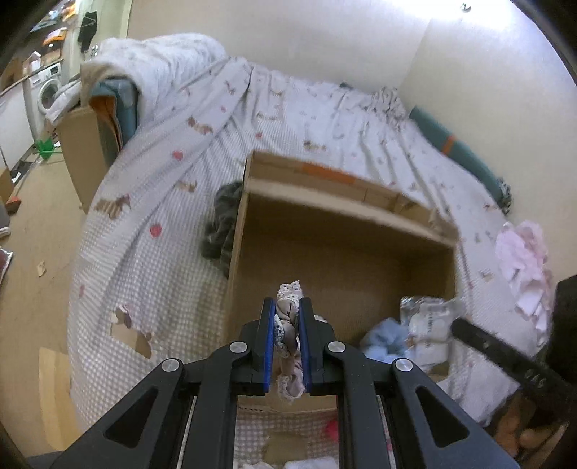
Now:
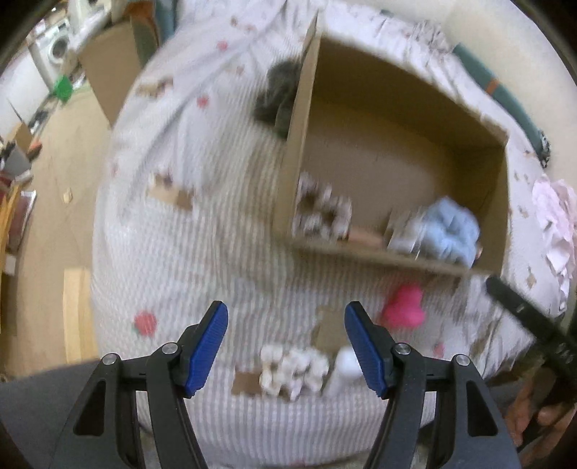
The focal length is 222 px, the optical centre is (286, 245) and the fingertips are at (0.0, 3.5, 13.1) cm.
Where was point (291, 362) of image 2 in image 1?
out of view
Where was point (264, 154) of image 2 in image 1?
[211, 295]
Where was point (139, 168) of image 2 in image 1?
[102, 300]
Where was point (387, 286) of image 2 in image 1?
[327, 416]
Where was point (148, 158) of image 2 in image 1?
[109, 290]
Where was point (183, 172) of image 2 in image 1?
[140, 312]
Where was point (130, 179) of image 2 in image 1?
[96, 309]
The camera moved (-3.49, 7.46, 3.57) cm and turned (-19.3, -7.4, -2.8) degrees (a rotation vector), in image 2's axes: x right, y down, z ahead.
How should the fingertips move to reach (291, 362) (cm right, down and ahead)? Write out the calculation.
Same point in image 1: out of view, so can't triangulate
Depth by eye ~ 16.5 cm
Right of the camera ~ 0.4 cm
Down from the camera ~ 9.6 cm
From the fingertips = (right, down, depth) - fingertips = (0.4, 9.6, 16.5) - (0.0, 3.5, 13.1) = (0.4, 6.1, 3.4) cm
Between the fingers? no
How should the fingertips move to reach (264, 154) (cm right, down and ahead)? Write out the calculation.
Same point in image 1: (211, 295)
Lens distortion: too large to triangulate
Depth by eye ~ 24.6 cm
Right of the camera ~ -2.5 cm
Down from the camera ~ -10.8 cm
From the fingertips = (right, down, depth) - fingertips = (-2.5, -10.8, 24.6) - (0.0, 3.5, 13.1) = (-2.5, -14.3, 11.5) cm
Between the fingers? no
